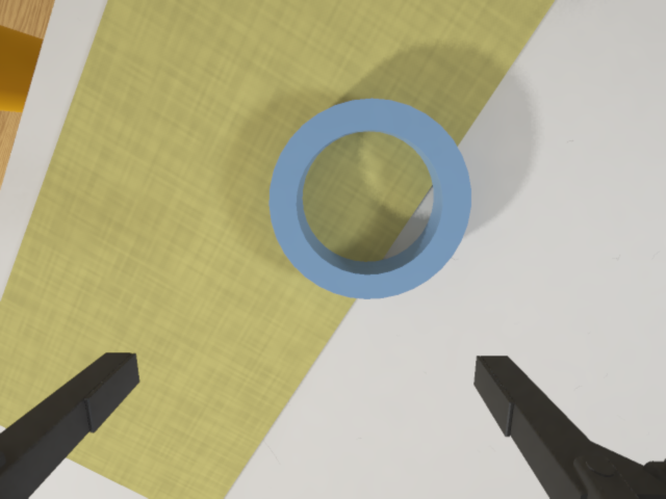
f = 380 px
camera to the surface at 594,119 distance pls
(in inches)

8.0 inches.

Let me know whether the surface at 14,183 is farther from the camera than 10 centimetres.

Yes.

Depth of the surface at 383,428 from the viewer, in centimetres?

26.5 centimetres.

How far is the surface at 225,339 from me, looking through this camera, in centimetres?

25.1 centimetres.

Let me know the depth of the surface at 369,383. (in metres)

0.256 metres.

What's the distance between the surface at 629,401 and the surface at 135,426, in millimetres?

339 millimetres.

